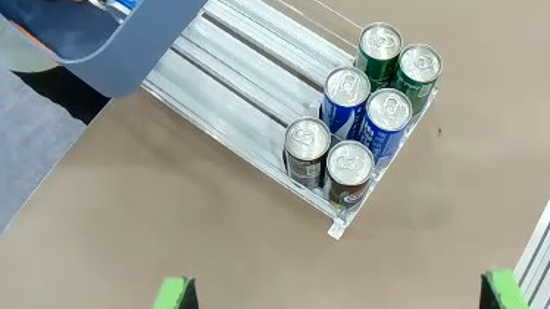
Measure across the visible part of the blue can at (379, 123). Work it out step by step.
Physical span ~ 4.7 cm
Edge pixels: (365, 117), (404, 135)
Span in the image = sqrt((404 - 365)**2 + (135 - 117)**2) = 43 px
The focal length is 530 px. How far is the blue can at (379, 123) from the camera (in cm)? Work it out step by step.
Depth = focal length * physical span / span in the image = 530 * 4.7 / 43 = 57.9 cm
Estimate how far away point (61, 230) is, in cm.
63.3
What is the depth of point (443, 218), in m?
0.684
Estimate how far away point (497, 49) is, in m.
0.798
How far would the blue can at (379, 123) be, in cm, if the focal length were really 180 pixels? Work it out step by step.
Depth = focal length * physical span / span in the image = 180 * 4.7 / 43 = 19.7 cm
